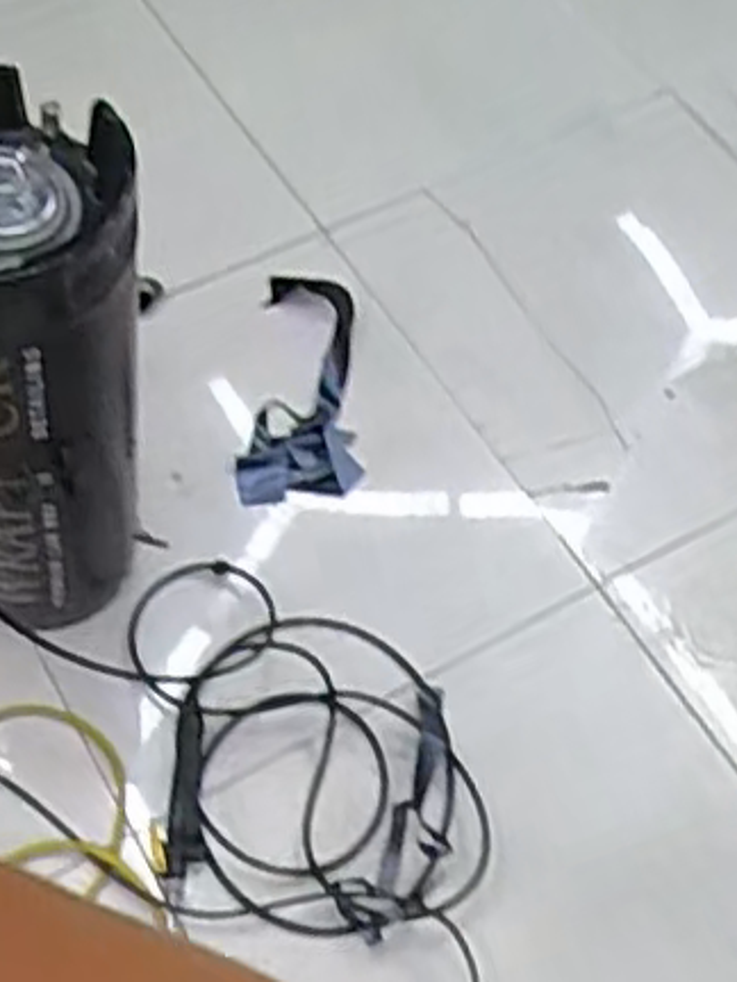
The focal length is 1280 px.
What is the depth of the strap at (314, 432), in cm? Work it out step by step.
Edge pixels: (288, 275), (300, 492)
Actual size ≈ 27.6 cm
Size in pixels = √((300 − 288)² + (492 − 275)²) = 217 px
Depth = focal length × actual size ÷ size in pixels = 1280 × 27.6 ÷ 217 = 162.8 cm
